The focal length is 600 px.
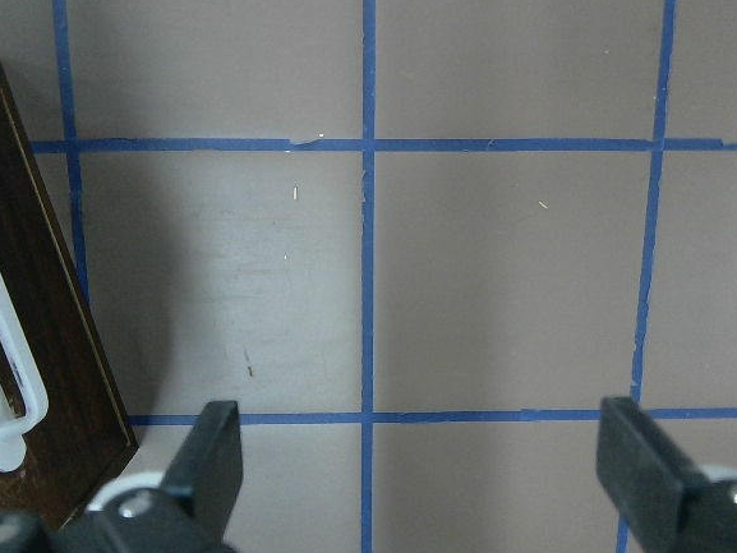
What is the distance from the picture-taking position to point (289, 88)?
46.8cm

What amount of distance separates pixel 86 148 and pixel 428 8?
0.29 m

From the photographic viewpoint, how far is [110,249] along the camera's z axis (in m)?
0.49

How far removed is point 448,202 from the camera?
48.7 cm

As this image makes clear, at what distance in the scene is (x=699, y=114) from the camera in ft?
1.56

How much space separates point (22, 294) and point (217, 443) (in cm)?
35.5

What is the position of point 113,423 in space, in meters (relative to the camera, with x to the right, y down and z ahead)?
(-0.208, 0.120, 0.490)

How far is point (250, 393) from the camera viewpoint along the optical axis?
51.7cm

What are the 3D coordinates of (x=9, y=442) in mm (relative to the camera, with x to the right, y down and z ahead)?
(-214, 99, 358)

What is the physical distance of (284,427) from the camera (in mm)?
523

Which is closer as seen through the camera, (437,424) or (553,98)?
(553,98)

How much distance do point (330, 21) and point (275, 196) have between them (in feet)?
0.47

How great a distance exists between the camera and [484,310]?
19.92 inches

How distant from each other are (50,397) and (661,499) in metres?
0.41

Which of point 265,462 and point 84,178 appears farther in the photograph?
point 265,462

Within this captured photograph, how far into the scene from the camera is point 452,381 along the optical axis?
0.52 metres

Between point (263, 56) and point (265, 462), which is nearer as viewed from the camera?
point (263, 56)

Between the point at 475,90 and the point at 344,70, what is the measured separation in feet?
0.34

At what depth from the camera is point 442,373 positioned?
1.694 ft

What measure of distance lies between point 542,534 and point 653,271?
10.18 inches

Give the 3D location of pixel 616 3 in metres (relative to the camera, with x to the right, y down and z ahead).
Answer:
(0.192, -0.212, 0.458)
